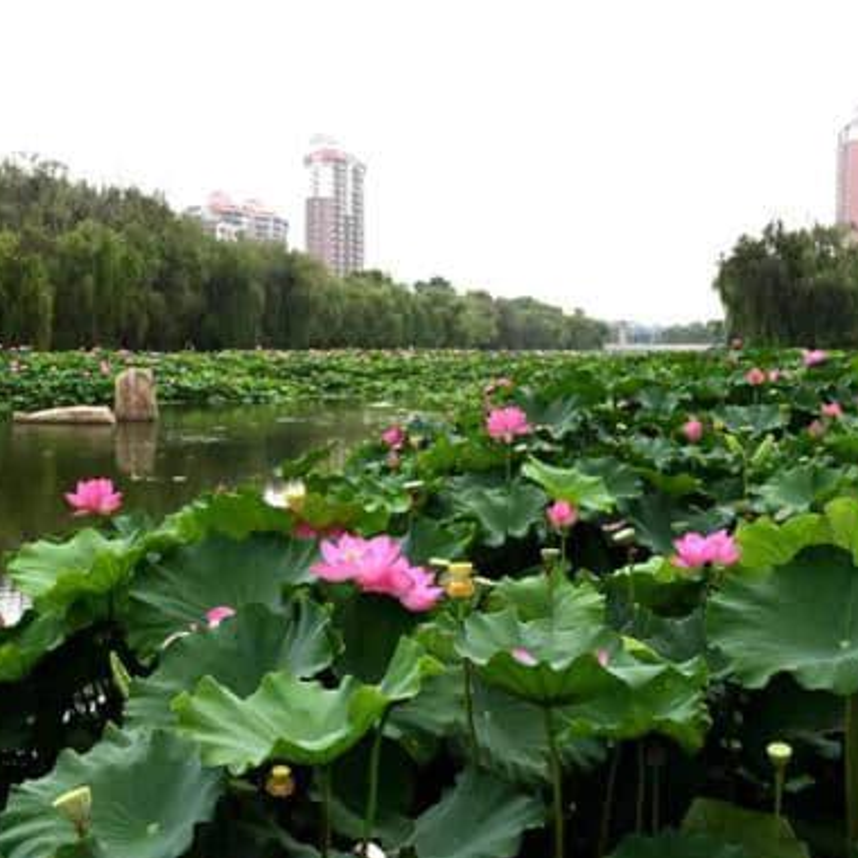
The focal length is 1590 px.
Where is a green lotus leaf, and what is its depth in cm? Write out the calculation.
Position in the image: (294, 714)
Edges: (181, 732), (439, 669)
Size in the image = sqrt((439 - 181)**2 + (732 - 669)**2) = 266 px
Real size ~ 46.8 cm
Depth = focal length * real size / size in the image = 1590 * 46.8 / 266 = 279.7 cm
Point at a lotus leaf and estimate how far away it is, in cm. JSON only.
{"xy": [829, 615], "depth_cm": 313.7}
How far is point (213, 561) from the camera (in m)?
3.75
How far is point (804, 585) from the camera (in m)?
3.18
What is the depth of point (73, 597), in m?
3.75
